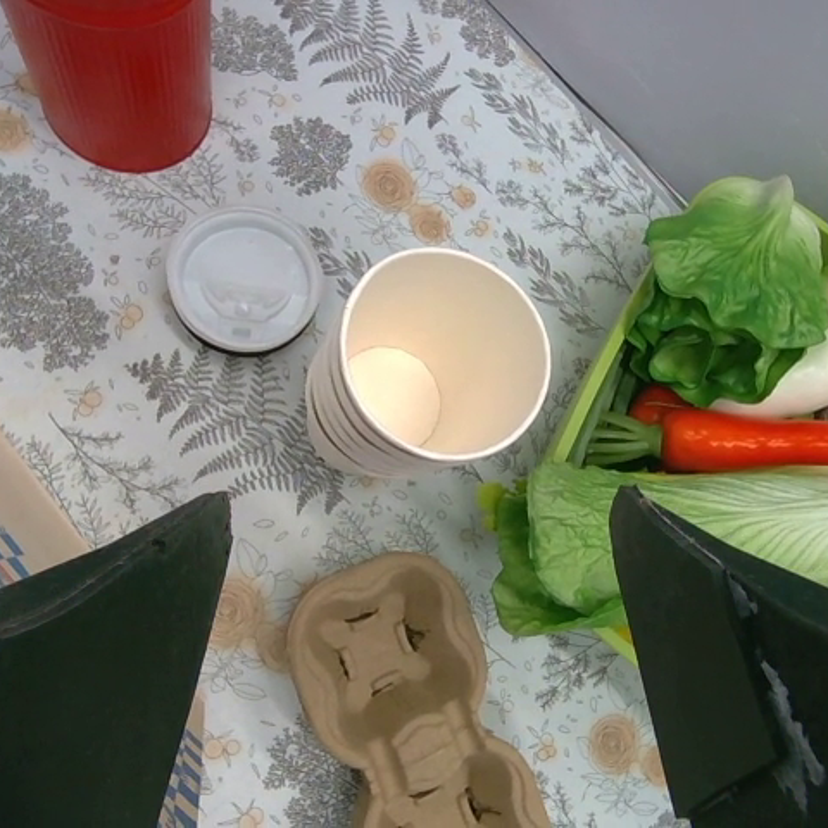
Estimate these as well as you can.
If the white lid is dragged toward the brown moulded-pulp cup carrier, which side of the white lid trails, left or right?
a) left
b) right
a
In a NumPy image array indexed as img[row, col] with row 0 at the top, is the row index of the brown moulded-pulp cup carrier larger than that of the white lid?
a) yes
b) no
a
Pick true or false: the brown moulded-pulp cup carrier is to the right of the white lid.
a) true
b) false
a
